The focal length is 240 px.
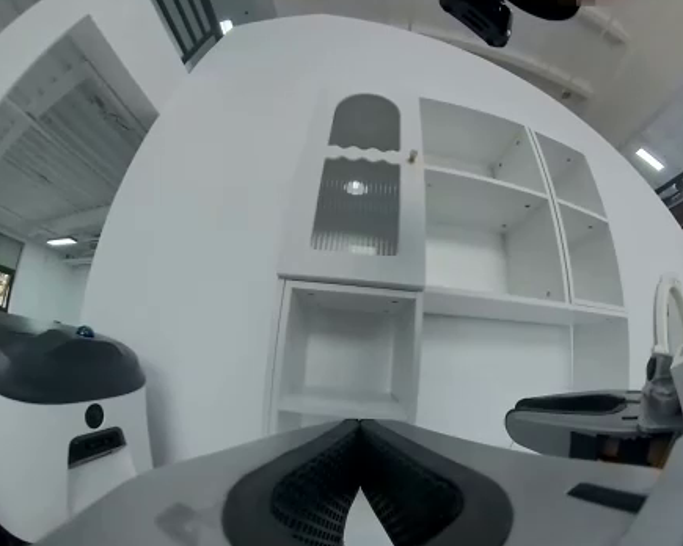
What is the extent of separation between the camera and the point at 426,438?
3.07 inches

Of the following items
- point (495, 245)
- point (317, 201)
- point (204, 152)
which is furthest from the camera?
point (204, 152)

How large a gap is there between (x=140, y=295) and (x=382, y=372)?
0.933 meters

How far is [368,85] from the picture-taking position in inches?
25.31

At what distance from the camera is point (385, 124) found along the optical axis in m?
0.583

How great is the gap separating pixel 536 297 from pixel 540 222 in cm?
21.8

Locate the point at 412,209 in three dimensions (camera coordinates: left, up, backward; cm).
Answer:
(-15.0, 13.9, -49.5)

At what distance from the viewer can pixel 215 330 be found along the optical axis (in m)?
0.707

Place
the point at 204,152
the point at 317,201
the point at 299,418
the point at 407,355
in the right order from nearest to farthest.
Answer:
the point at 407,355, the point at 317,201, the point at 299,418, the point at 204,152

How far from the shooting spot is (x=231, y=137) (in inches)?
37.77

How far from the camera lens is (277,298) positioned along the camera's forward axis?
46.0 cm

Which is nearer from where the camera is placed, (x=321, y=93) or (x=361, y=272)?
(x=361, y=272)

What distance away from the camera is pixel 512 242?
68.6cm

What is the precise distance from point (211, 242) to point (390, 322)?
676 millimetres

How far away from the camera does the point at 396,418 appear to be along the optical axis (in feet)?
1.255

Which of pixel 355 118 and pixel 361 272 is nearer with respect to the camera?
pixel 361 272

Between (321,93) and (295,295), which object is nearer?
(295,295)

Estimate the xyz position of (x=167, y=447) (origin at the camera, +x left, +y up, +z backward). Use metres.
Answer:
(0.623, -0.585, -0.589)

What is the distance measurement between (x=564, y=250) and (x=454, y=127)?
53.0 cm

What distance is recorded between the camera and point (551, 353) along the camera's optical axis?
0.617 metres

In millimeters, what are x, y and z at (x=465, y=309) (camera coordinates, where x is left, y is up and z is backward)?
(-326, -92, -572)

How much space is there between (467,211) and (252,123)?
38.26 inches

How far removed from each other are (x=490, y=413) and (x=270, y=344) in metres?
0.683
